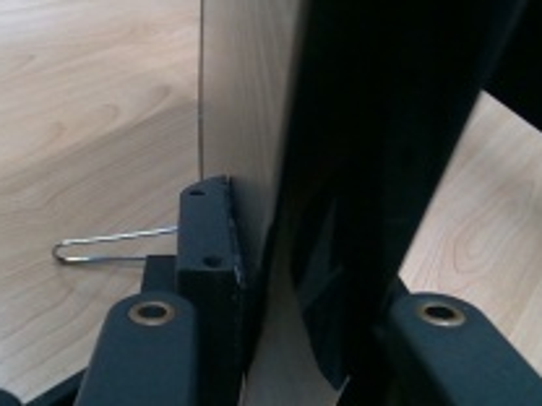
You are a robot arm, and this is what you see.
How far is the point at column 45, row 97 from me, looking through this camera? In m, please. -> Looks like 0.334 metres.
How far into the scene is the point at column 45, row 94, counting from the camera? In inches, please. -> That's 13.2 inches.
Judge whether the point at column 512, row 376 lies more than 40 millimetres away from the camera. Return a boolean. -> true
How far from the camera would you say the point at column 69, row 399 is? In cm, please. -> Maybe 6.9 centimetres.
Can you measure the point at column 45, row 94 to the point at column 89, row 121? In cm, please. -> Looks like 3.2 centimetres.
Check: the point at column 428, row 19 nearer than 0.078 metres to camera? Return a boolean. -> true
